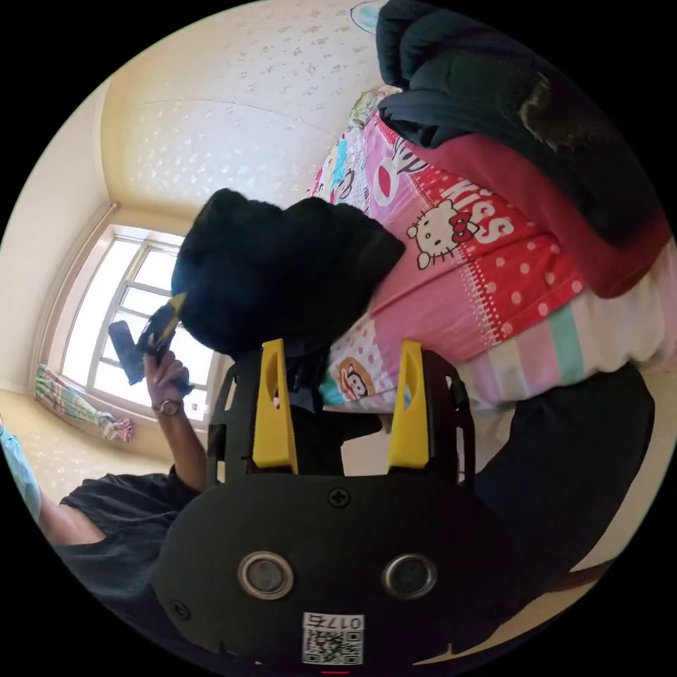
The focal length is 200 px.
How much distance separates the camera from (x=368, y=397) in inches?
9.95

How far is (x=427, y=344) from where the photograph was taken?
0.534ft

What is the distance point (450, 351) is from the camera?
14.7 cm

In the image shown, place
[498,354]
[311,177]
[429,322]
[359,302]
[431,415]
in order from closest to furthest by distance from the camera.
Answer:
[431,415], [498,354], [429,322], [359,302], [311,177]

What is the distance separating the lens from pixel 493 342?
4.57 inches

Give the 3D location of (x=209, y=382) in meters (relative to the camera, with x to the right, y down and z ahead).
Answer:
(-1.144, 0.308, 1.503)

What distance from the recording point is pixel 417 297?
0.171 meters

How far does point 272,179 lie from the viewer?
1.223 m

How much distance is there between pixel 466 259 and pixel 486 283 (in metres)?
0.027

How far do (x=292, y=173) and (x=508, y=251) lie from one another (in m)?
1.746

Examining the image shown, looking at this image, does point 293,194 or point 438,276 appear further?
point 293,194

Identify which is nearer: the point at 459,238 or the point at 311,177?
the point at 459,238

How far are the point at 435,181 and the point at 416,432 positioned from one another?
0.277 meters

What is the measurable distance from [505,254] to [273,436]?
0.595ft

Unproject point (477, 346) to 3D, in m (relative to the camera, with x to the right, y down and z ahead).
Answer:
(0.102, -0.001, 0.126)

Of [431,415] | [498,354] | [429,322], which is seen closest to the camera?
[431,415]

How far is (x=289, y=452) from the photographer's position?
0.203ft

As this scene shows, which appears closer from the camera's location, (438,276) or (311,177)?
(438,276)

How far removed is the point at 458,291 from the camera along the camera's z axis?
13.7 cm

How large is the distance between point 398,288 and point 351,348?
96mm

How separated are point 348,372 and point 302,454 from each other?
1.064ft

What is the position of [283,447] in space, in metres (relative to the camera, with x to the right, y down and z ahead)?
(-0.020, 0.035, 0.063)

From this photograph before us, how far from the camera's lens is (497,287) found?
111mm
